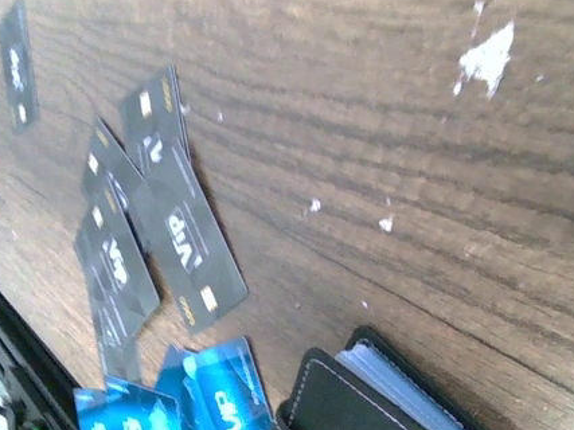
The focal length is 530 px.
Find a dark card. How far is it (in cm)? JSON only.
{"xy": [18, 73], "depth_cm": 39.0}
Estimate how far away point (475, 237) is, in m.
0.16
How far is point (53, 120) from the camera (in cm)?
35.8
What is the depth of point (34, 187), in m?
0.40
